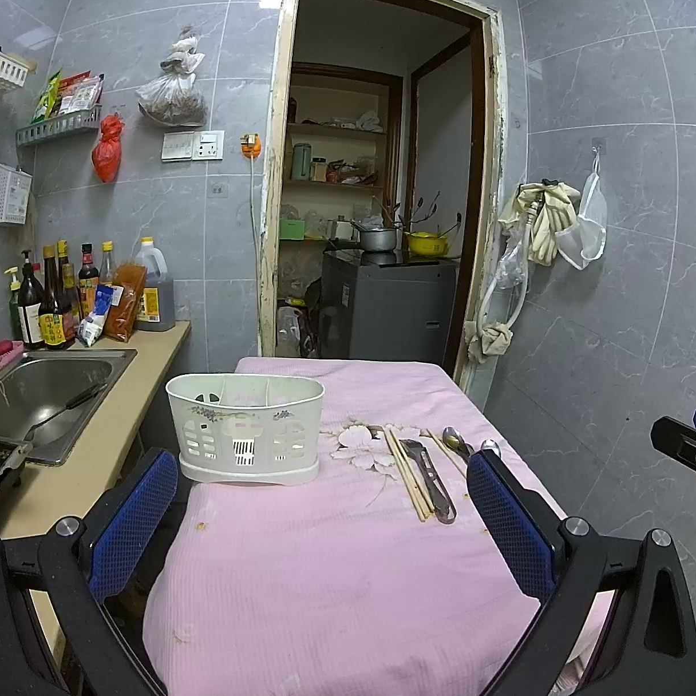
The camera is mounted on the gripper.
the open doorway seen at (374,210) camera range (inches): 86.8
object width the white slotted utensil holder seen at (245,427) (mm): 174
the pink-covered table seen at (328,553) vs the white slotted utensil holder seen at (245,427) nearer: pink-covered table
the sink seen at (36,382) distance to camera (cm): 65.2
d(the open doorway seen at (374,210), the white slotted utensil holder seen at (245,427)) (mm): 2137
